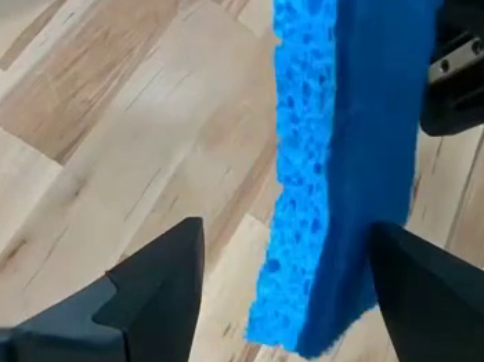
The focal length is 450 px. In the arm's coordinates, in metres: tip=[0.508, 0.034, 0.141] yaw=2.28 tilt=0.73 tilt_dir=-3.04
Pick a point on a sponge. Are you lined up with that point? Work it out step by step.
Sponge: pixel (343, 120)
Going straight down, the gripper lands at: (297, 243)
Error right in the picture ≈ -0.001 m
Error up in the picture ≈ 0.025 m
Picture right, in the arm's axes = (cos(yaw), sin(yaw)) = (cos(2.28), sin(2.28)) = (-0.651, 0.759)
Picture up, in the arm's axes = (-sin(yaw), cos(yaw)) = (-0.759, -0.651)
Move = error right · picture right + error up · picture up = -0.001 · (-0.651, 0.759) + 0.025 · (-0.759, -0.651) = (-0.018, -0.017) m
Goal = tip + move = (0.508, 0.034) + (-0.018, -0.017) = (0.490, 0.017) m
Distance to move = √((-0.018)² + (-0.017)²) = 0.025 m
Lined up (within 0.02 m)? 0.025 ≥ 0.02, so no
